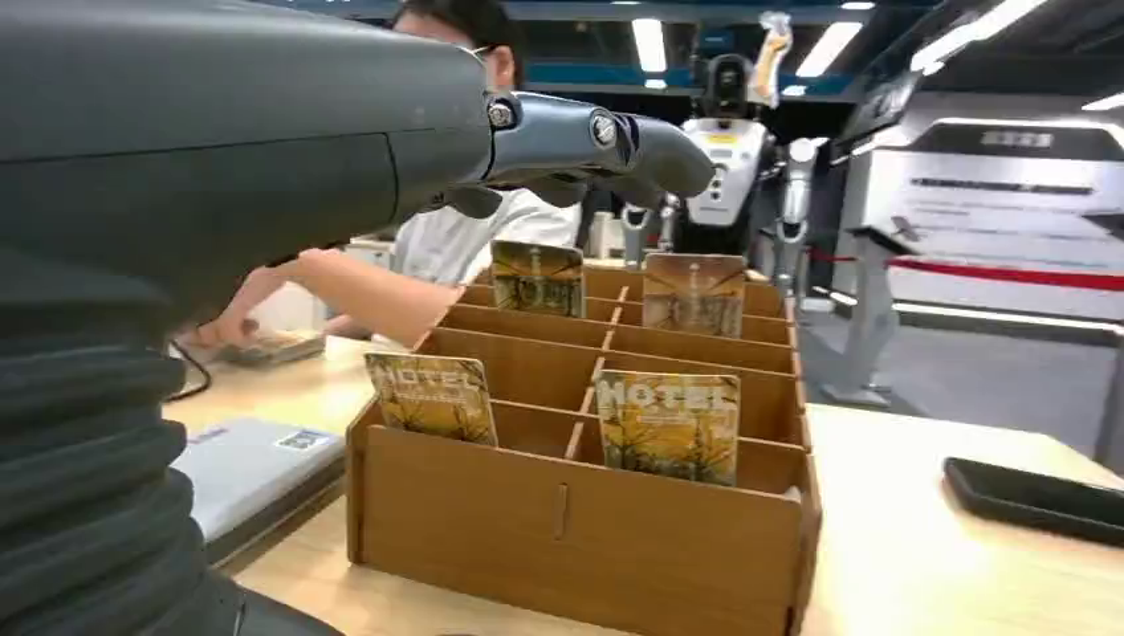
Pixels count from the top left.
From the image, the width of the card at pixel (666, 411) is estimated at 2 inches.
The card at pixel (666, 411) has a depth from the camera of 8 inches.
